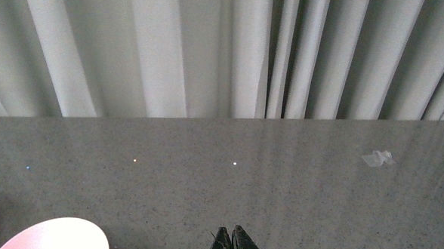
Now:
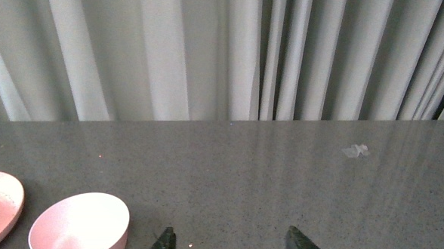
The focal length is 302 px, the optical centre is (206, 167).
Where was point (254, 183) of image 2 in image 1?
[261, 200]
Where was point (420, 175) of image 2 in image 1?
out of view
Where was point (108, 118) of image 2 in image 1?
[95, 113]
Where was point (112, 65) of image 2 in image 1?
[99, 53]
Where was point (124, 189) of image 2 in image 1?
[109, 205]
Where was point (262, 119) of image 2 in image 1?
[269, 117]
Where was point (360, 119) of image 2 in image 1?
[381, 118]
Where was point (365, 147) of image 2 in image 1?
[389, 154]
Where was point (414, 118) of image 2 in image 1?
[442, 119]
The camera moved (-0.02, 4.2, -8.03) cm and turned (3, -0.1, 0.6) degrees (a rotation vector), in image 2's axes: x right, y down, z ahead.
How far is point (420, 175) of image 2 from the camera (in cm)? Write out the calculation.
Same point in image 1: out of view, so can't triangulate
Estimated depth ≈ 53.8 cm
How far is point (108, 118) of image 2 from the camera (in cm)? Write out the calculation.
Same point in image 1: (95, 113)
Lens distortion: small
Corrected for the turn = (95, 113) rotated by (-3, 0.1, -0.6) degrees = (96, 130)
Shift in x = 96 - 108 = -12 px
Pixels from centre = 96 - 206 = -110 px
Depth = (focal length · move right - pixels from centre · move ahead) / shift = (302 · (-0.02) - (-110) · (-8.03)) / (-12) = (-6.04 - 883.3) / (-12) = -889.34 / (-12) = 74.1 cm
